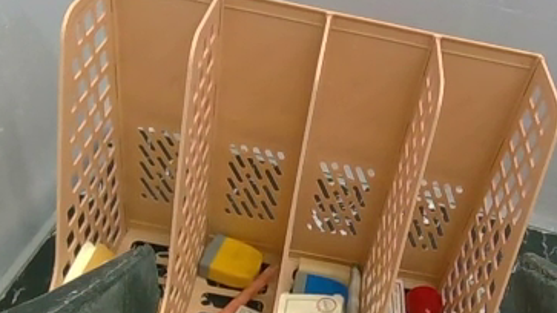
| the organiser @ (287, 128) forward separation from the gripper tips along the approach axis | 0.284m |
| hand lateral shift for the organiser | left by 0.044m |
